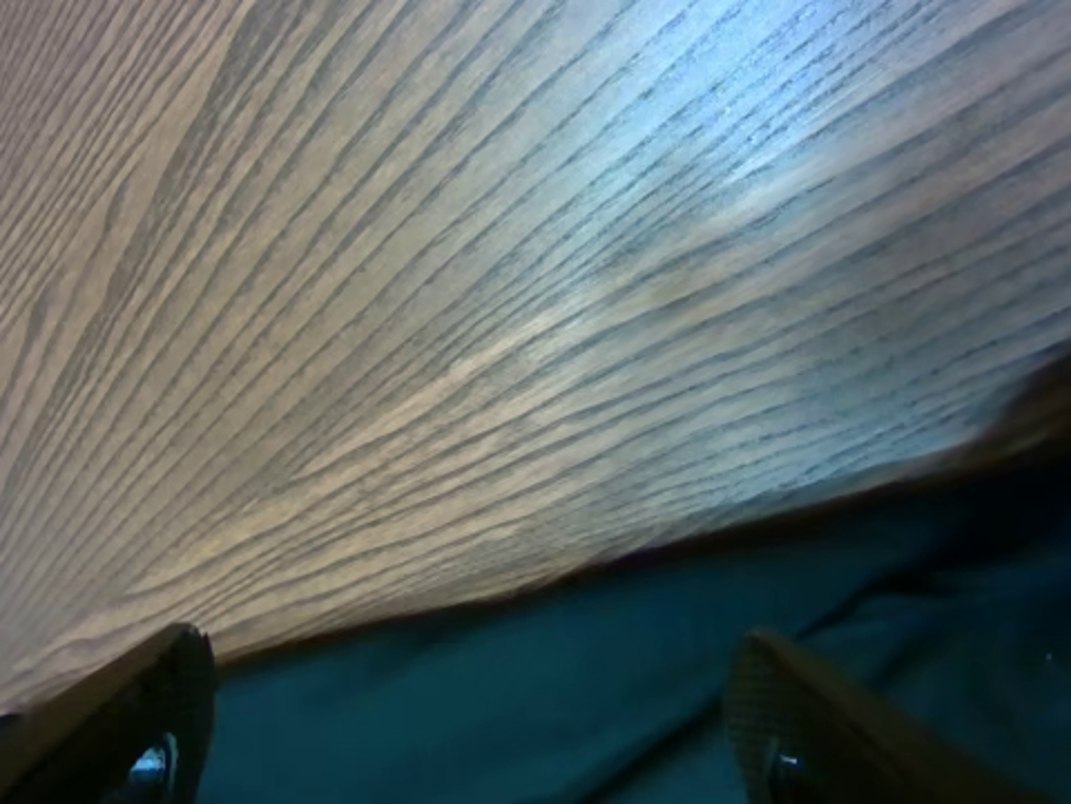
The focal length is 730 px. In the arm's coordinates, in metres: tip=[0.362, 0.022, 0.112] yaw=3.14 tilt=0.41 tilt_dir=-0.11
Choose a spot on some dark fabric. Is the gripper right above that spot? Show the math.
Dark fabric: at (982, 590)
Where the gripper would land: (647, 375)
Gap right in the image ≈ 0.087 m
Gap up in the image ≈ -0.043 m
Image right, in the arm's axes = (cos(yaw), sin(yaw)) = (cos(3.14), sin(3.14)) = (-1.000, 0.002)
Image up, in the arm's axes = (-sin(yaw), cos(yaw)) = (-0.002, -1.000)
Move = gap right × image right + gap up × image up = 0.087 × (-1.000, 0.002) + (-0.043) × (-0.002, -1.000) = (-0.087, 0.043) m
Goal = tip + move = (0.362, 0.022) + (-0.087, 0.043) = (0.275, 0.065) m
Length of the move = √((-0.087)² + 0.043²) = 0.097 m
Lined up (within 0.02 m)? 0.097 ≥ 0.02, so no
